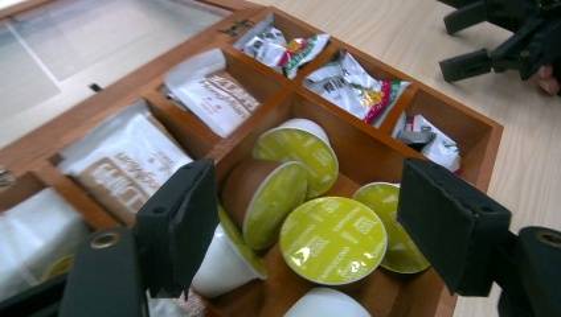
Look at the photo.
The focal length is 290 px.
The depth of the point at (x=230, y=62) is 19.7 cm.
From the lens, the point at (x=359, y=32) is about 32.5 cm away.
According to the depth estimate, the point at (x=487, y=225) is 6.5 cm from the camera.
